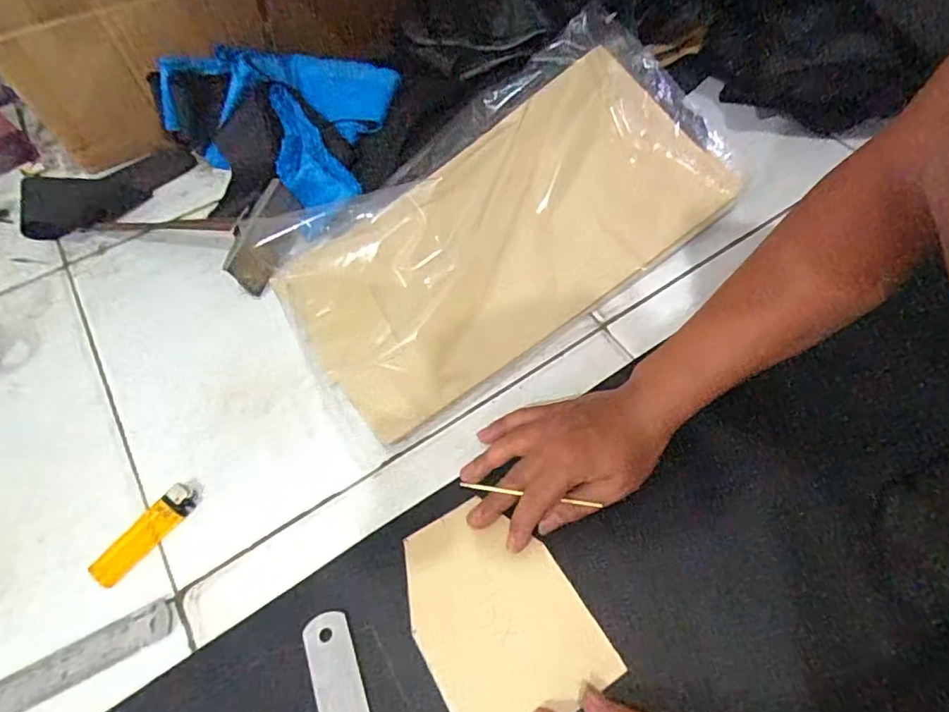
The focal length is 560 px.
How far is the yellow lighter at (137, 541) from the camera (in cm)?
42.7
